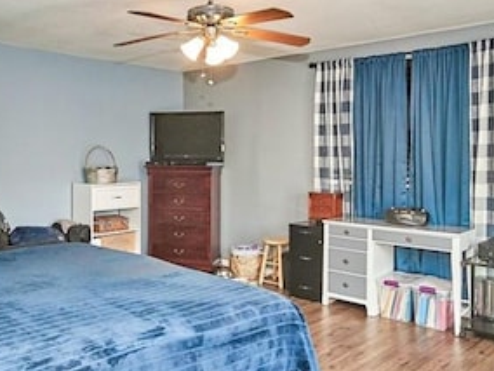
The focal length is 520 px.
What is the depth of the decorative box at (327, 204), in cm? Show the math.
Endpoints: (307, 206), (343, 206)
Real size ≈ 36.0 cm
Size in pixels = 343 - 307 = 36 px
Distance = focal length * real size / size in pixels = 520 * 36.0 / 36 = 520.0 cm
